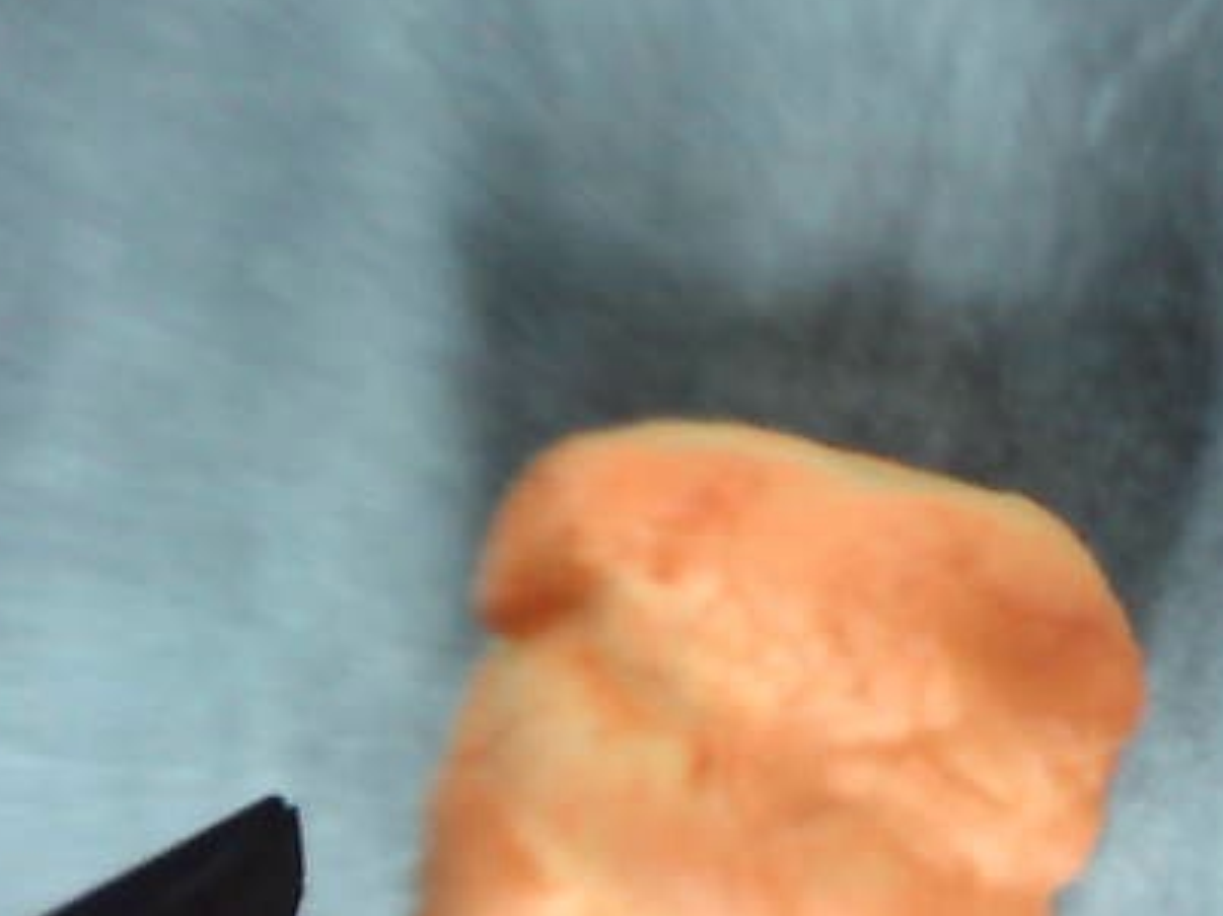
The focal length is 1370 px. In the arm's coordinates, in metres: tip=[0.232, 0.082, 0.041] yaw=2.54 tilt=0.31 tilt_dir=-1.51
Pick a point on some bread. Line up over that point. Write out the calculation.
Bread: at (765, 817)
Where the gripper would land: (814, 836)
Error right in the image ≈ -0.001 m
Error up in the image ≈ 0.007 m
Image right, in the arm's axes = (cos(yaw), sin(yaw)) = (cos(2.54), sin(2.54)) = (-0.824, 0.566)
Image up, in the arm's axes = (-sin(yaw), cos(yaw)) = (-0.566, -0.824)
Move = error right × image right + error up × image up = -0.001 × (-0.824, 0.566) + 0.007 × (-0.566, -0.824) = (-0.003, -0.006) m
Target = tip + move = (0.232, 0.082) + (-0.003, -0.006) = (0.229, 0.076) m
Distance to move = √((-0.003)² + (-0.006)²) = 0.007 m
Lined up before moving (within 0.02 m)? 0.007 < 0.02, so yes
